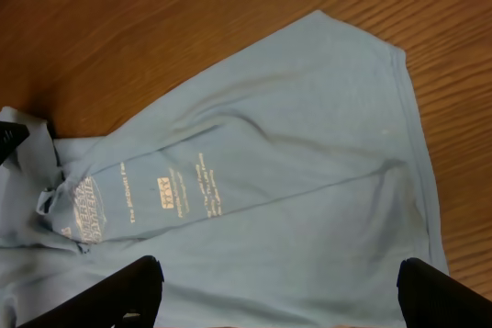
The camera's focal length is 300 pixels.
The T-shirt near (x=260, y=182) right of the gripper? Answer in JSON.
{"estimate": false}
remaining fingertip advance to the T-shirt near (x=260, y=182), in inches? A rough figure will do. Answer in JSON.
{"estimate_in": 10}
